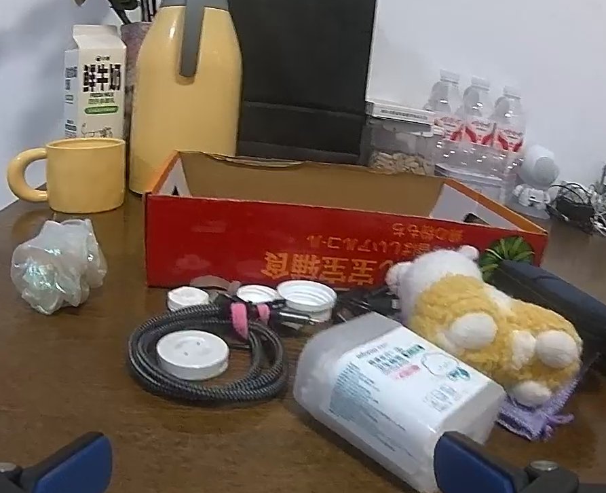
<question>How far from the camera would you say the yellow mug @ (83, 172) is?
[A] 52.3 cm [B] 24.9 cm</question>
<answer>[A] 52.3 cm</answer>
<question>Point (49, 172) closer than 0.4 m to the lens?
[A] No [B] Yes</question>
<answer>[A] No</answer>
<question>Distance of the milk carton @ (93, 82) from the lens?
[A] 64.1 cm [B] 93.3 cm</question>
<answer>[A] 64.1 cm</answer>
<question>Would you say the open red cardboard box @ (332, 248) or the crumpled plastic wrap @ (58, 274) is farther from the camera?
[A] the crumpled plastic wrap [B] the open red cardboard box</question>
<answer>[B] the open red cardboard box</answer>
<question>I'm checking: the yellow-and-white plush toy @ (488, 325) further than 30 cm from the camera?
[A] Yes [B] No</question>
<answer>[B] No</answer>
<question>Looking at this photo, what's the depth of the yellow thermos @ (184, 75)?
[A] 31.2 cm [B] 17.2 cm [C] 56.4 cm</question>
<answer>[C] 56.4 cm</answer>
